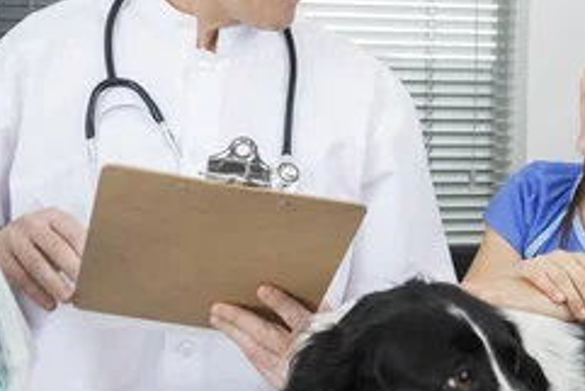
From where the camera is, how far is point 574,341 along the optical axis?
4.74 feet

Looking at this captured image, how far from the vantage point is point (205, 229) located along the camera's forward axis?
4.63 feet

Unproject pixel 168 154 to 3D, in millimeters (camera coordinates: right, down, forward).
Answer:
(-154, -52, 1793)

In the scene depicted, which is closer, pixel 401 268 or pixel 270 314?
pixel 270 314

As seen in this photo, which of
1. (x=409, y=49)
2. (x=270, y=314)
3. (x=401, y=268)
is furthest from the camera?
(x=409, y=49)

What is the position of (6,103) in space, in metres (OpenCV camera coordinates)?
(-0.36, -0.12, 1.81)

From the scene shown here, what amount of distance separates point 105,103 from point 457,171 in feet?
5.31

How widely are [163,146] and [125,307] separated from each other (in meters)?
0.32

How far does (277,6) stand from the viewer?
1.73 meters

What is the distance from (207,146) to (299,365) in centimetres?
52

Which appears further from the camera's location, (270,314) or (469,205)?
(469,205)

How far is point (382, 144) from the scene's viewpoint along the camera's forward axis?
184cm

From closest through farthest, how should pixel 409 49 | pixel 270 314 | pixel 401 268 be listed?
1. pixel 270 314
2. pixel 401 268
3. pixel 409 49

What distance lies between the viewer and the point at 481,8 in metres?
3.26

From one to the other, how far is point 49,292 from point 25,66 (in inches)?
13.1

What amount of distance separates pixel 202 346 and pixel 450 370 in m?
0.60

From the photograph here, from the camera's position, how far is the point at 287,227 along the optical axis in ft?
4.55

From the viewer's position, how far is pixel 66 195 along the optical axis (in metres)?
1.81

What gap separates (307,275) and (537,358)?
0.25 m

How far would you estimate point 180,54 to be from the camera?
183cm

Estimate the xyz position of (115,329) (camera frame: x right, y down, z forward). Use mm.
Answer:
(-222, 168, 1802)

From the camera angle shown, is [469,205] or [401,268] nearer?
[401,268]

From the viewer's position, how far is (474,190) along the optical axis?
329 cm
